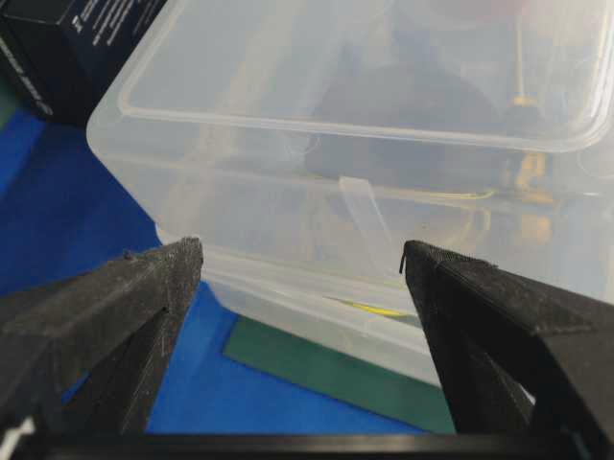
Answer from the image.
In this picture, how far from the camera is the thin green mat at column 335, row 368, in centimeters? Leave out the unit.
30.7
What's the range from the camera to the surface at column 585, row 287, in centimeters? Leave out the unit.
24.3
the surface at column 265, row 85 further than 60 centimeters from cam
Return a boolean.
false
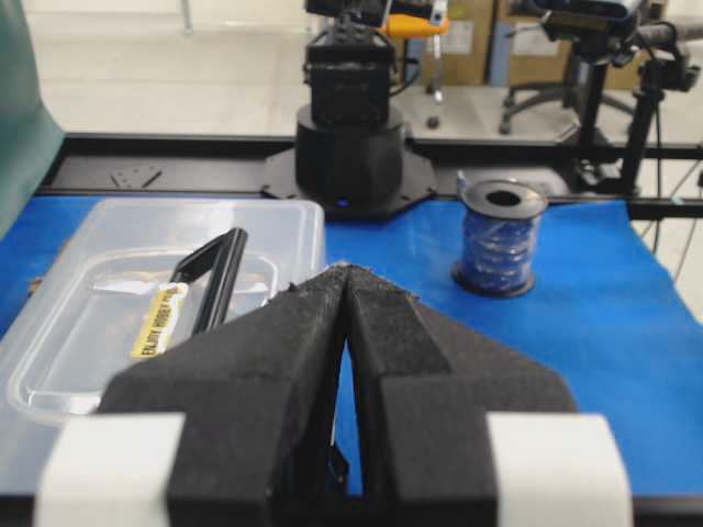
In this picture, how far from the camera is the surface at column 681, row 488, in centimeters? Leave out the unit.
8.6
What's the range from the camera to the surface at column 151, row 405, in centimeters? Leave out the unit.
6.2
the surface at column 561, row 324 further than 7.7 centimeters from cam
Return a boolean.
true
